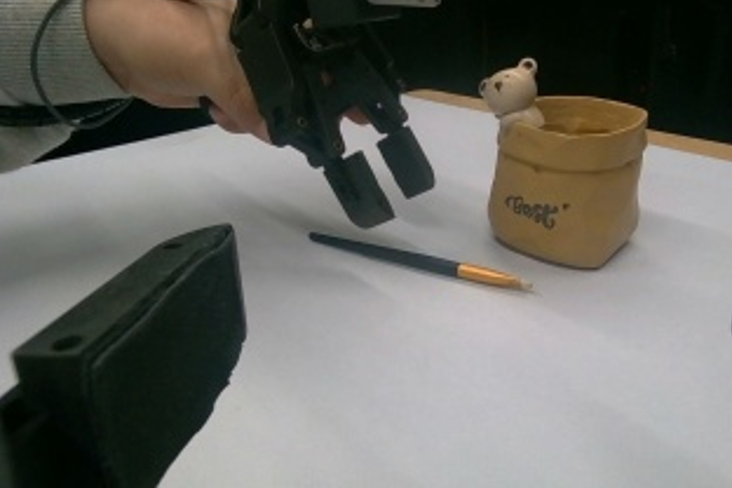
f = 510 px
(1) Is the width of the tan sack-shaped pot seen at [564, 193] over 2 in?
Solution: yes
(2) In the image, should the tan sack-shaped pot seen at [564, 193] move up or down to reach the dark pencil seen at [477, 273]?
Solution: down
